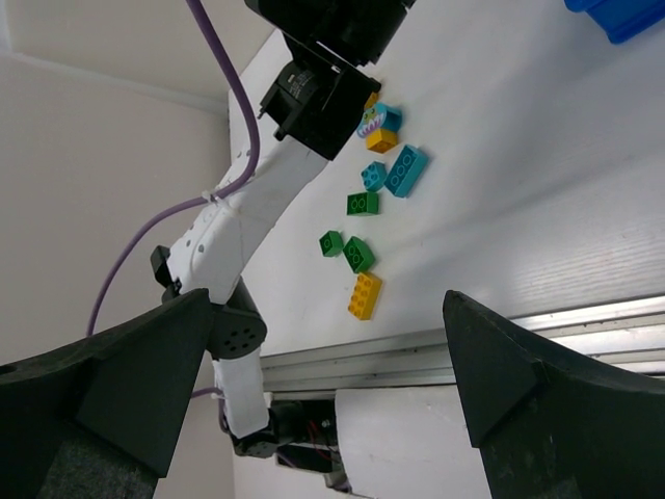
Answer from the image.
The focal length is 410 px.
If the robot picked up the yellow lego near 368,285, which horizontal direction would it need to carry it to reach the bright-blue divided plastic bin near 624,20? Return JSON.
Answer: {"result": "right"}
The direction from the bright-blue divided plastic bin near 624,20 to the yellow lego near 368,285 in the image: down or up? Return JSON.
Answer: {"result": "down"}
Would carrying the bright-blue divided plastic bin near 624,20 to the yellow lego near 368,285 move it farther from the camera or closer to the camera? Return JSON.
Answer: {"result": "farther"}
